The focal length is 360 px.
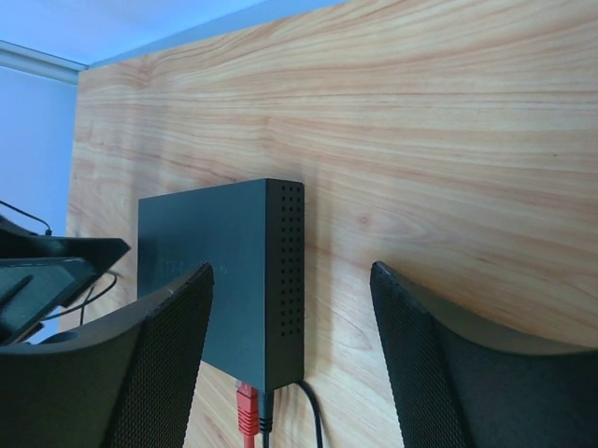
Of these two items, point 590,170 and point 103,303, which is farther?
point 103,303

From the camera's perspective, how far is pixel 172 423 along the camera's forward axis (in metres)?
0.10

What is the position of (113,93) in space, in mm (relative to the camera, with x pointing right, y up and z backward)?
(-209, 148, -413)

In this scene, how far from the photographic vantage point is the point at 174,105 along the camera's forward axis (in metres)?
0.30

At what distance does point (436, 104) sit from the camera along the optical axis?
0.440ft

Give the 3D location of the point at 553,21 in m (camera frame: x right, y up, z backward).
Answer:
(0.078, 0.061, -0.108)

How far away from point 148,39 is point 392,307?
34.6 cm

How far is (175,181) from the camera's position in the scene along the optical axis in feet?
0.96

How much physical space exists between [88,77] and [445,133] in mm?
523

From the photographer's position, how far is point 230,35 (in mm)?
237

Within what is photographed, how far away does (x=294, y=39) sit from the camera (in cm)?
19.2

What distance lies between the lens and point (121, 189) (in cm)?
38.3

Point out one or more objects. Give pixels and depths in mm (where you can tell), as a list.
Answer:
- black cable [318, 421]
- red plug [248, 411]: 187 mm

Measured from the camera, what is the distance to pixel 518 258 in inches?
4.47

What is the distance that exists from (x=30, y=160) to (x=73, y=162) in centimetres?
8.5

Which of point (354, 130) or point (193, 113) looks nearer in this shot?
point (354, 130)

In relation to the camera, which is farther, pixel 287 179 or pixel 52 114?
pixel 52 114

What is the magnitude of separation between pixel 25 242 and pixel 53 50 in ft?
1.14
